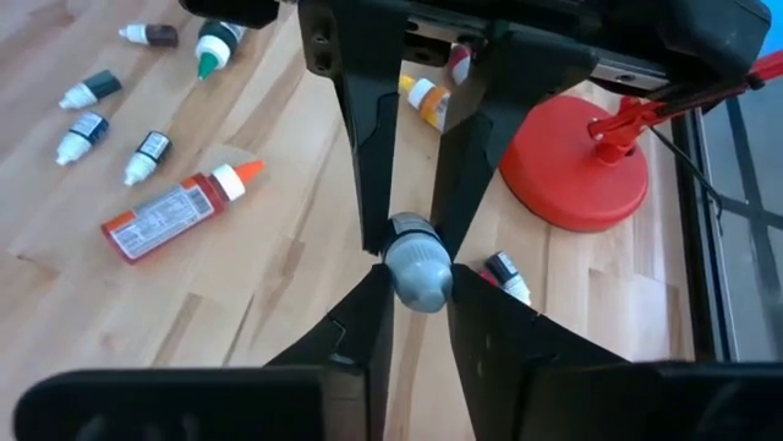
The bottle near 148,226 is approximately 3.0 cm in width.
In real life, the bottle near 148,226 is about 12.0 cm long.
